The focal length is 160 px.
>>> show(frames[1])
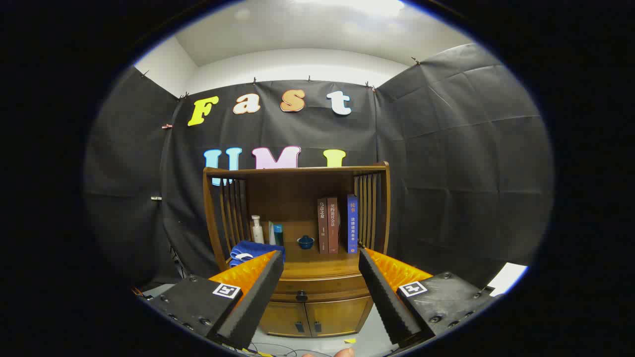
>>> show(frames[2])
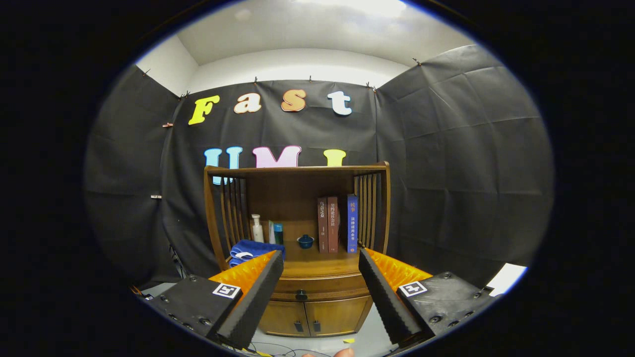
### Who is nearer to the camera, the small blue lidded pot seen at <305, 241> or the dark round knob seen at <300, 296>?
the dark round knob

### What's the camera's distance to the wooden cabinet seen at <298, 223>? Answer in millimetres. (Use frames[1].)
764 millimetres

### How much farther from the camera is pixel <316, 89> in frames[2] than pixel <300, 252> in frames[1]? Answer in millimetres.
544 millimetres

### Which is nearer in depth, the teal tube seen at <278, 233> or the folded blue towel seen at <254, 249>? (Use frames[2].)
the folded blue towel

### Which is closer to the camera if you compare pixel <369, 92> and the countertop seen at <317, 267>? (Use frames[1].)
the countertop seen at <317, 267>

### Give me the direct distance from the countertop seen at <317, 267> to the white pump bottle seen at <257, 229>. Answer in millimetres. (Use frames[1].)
314 millimetres

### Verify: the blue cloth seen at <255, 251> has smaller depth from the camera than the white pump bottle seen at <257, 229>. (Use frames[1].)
yep

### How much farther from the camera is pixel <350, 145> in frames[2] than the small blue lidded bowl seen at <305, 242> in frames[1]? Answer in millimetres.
530 millimetres

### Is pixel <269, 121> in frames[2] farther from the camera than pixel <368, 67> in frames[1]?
nope

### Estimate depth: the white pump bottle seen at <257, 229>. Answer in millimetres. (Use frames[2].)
633 millimetres

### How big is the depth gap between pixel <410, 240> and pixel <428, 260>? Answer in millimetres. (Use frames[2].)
183 millimetres

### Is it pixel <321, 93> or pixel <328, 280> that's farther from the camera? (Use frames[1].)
pixel <321, 93>

